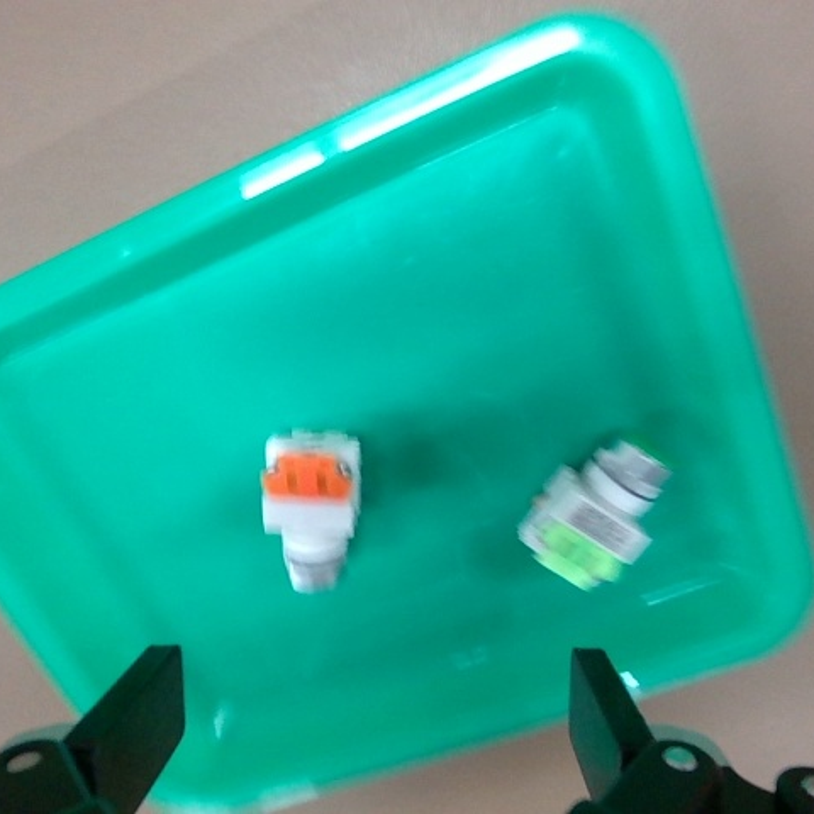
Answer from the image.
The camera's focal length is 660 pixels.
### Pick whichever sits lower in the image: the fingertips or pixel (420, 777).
In the image, pixel (420, 777) appears lower than the fingertips.

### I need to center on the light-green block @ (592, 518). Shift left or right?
It's right for the light-green block @ (592, 518).

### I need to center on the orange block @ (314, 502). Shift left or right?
It's left for the orange block @ (314, 502).

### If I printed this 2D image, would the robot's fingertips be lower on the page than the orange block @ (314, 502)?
Yes.

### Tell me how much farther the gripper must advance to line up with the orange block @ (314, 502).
98 mm more.

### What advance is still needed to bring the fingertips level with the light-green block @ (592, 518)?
About 98 mm along the axis.

